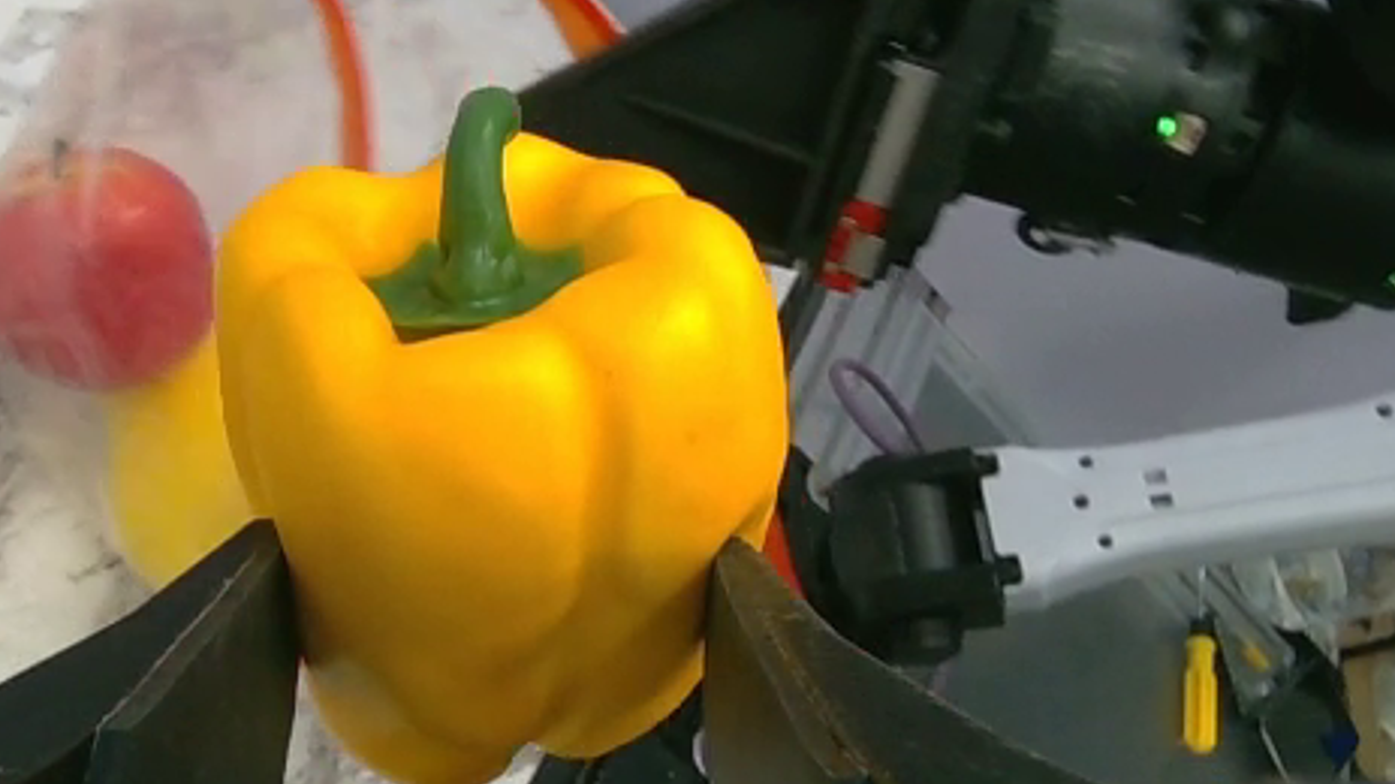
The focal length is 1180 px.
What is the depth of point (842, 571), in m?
0.52
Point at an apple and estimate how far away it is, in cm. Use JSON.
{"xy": [85, 254], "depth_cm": 34.8}
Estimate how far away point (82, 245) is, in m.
0.35
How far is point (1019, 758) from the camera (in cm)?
8.0
